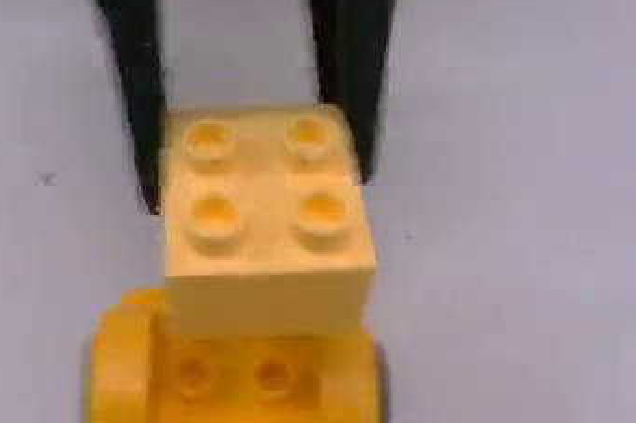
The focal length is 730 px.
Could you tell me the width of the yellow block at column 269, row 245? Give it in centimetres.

Around 3.1 centimeters.

